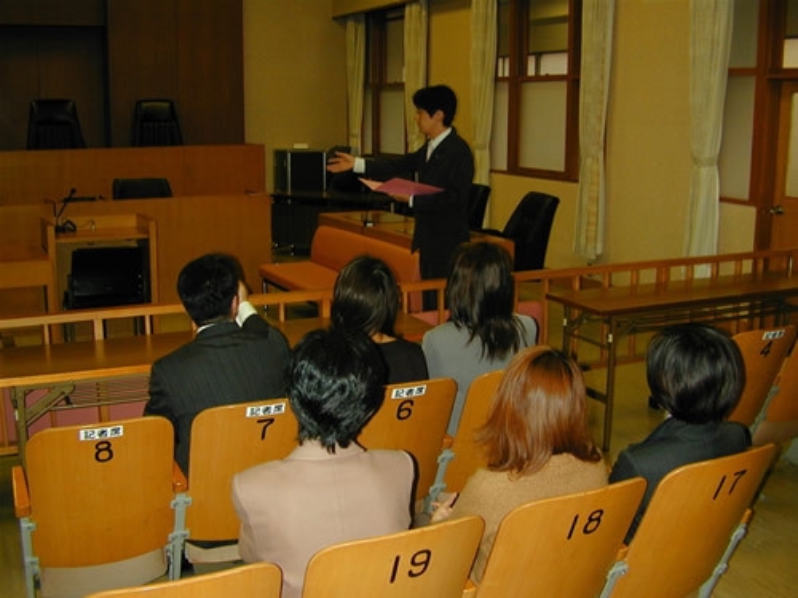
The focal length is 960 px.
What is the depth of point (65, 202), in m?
6.574
